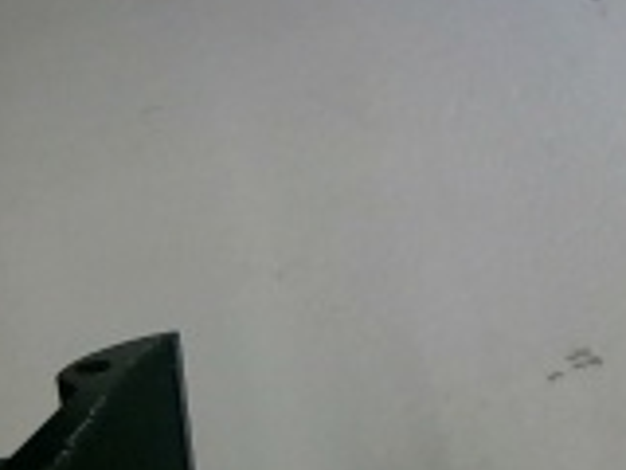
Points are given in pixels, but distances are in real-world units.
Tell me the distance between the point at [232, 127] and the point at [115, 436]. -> 21.2 centimeters
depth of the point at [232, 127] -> 29.1 centimeters, roughly.
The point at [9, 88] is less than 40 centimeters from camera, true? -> yes
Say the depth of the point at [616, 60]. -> Maybe 28.5 centimeters.
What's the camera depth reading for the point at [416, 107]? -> I'd say 28.5 centimeters.
